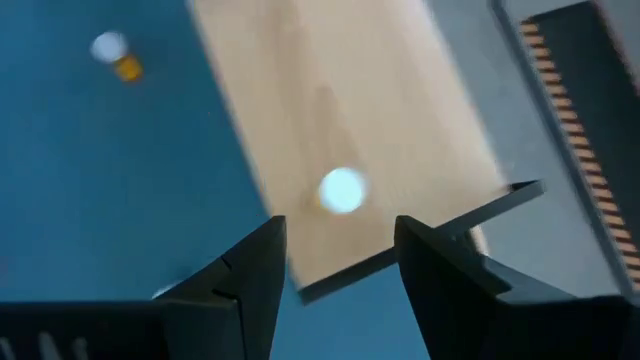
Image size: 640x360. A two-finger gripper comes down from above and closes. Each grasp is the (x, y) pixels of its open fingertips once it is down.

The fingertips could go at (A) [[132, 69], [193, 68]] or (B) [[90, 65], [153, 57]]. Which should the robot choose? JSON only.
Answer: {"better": "B", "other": "finger_hits_object"}

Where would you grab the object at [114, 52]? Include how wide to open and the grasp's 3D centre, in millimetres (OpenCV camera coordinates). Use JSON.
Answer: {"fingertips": [[103, 74], [141, 49]], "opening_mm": 49, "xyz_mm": [-214, -128, 357]}

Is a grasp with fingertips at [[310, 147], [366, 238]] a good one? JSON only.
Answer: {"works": true}

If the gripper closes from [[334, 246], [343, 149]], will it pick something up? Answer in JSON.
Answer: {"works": true}

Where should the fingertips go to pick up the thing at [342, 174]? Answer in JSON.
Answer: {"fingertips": [[316, 164], [348, 227]]}

